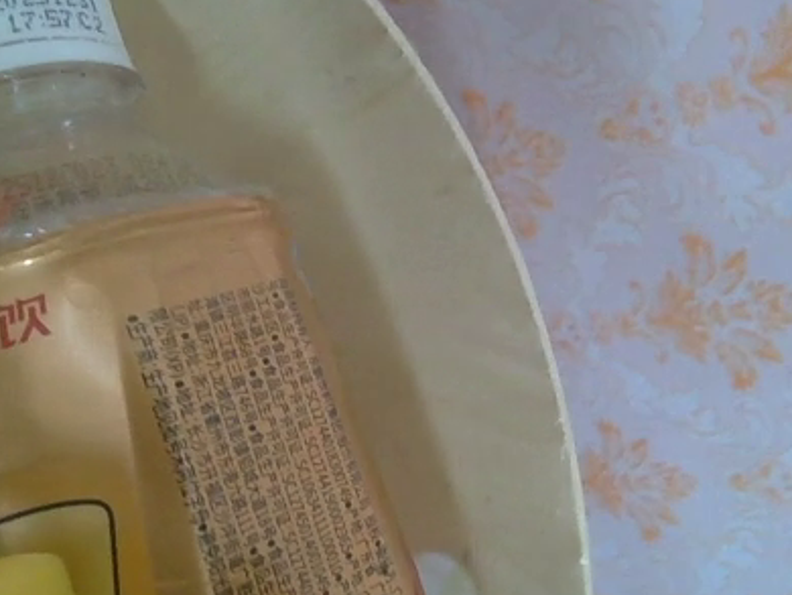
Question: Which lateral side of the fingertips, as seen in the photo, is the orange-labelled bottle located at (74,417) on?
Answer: Left

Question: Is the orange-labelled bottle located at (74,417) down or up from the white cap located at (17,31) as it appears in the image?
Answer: Down

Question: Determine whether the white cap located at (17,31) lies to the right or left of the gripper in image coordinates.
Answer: Left

